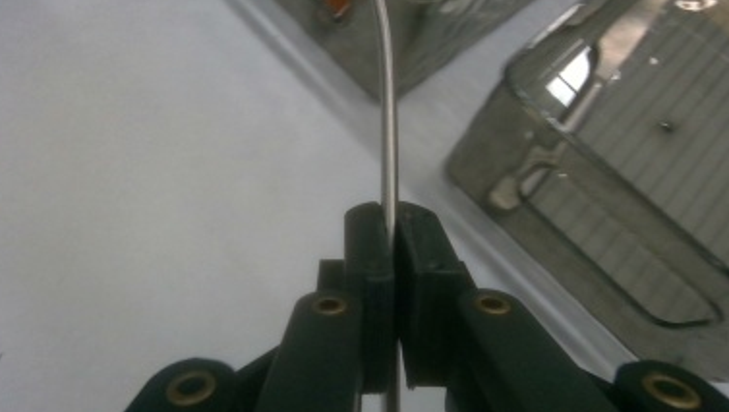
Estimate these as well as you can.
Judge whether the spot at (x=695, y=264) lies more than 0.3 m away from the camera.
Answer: no
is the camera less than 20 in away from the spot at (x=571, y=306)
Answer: yes
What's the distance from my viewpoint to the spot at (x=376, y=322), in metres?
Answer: around 0.076 m
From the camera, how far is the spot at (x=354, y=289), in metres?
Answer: around 0.076 m
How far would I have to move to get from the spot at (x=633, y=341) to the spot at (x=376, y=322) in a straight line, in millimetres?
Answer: around 172 mm
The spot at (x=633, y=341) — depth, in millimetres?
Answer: around 193 mm
